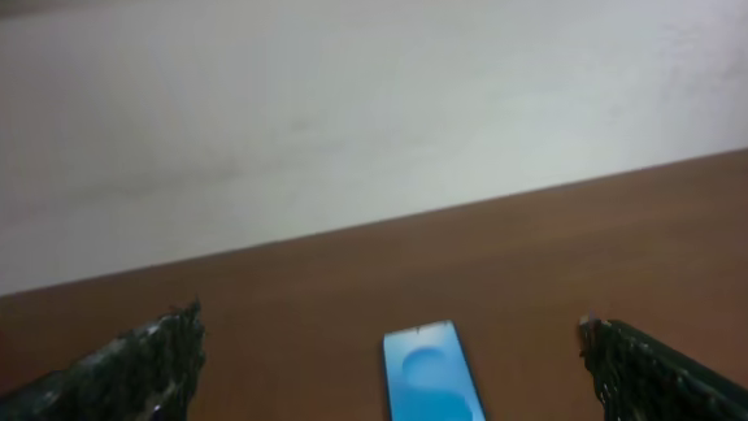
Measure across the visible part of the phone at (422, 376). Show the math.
Real size ≈ 7.5 cm
Opposite edges: (387, 380), (468, 371)
Size in pixels = √((468 − 387)² + (380 − 371)²) = 81 px
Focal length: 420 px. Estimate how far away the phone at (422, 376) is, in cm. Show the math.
Depth = focal length × real size / size in pixels = 420 × 7.5 / 81 = 38.9 cm
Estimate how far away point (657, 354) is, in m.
0.077
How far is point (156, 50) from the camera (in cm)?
52.5
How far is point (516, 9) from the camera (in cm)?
55.6
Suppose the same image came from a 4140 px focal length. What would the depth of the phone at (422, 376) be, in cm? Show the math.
Depth = focal length × real size / size in pixels = 4140 × 7.5 / 81 = 383.3 cm
